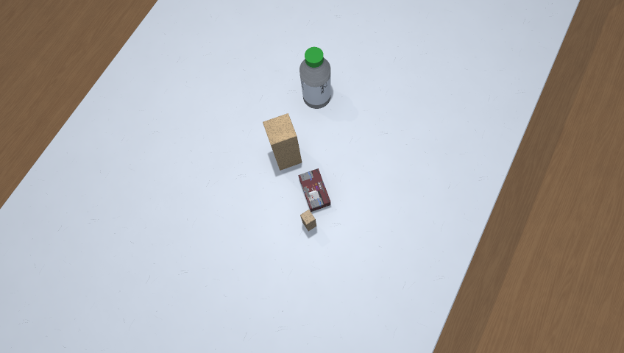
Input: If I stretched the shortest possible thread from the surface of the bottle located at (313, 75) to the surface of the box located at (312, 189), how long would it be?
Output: About 125 mm
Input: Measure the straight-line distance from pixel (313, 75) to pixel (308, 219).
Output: About 234 mm
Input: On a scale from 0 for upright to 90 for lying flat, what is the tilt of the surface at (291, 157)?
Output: About 0 degrees
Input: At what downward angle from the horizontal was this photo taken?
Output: About 72 degrees
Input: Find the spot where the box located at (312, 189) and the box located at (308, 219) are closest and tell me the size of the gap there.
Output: About 8 mm
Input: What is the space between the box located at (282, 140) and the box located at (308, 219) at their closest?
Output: About 98 mm
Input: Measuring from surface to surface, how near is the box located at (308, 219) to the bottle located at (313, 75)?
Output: About 206 mm
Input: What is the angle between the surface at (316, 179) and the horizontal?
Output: About 0 degrees
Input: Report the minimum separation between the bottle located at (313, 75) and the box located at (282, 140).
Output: About 76 mm
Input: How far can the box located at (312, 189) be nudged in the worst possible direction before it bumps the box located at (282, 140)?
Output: About 27 mm
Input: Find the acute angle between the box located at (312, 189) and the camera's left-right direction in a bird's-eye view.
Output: About 71 degrees
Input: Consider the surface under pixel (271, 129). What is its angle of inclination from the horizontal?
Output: About 0 degrees
